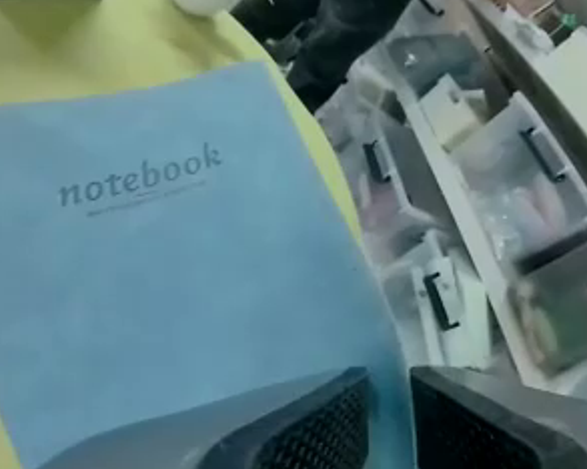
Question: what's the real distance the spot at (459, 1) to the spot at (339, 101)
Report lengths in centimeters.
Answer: 67.2

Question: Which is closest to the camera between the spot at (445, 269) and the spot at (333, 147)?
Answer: spot at (445, 269)

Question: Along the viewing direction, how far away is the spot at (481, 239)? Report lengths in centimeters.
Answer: 71.3

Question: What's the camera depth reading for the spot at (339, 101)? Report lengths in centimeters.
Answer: 116.7

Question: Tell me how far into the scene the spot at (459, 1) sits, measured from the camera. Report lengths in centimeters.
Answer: 91.1

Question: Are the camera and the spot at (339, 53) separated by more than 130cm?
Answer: No.

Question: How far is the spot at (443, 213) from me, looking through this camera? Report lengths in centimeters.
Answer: 84.9

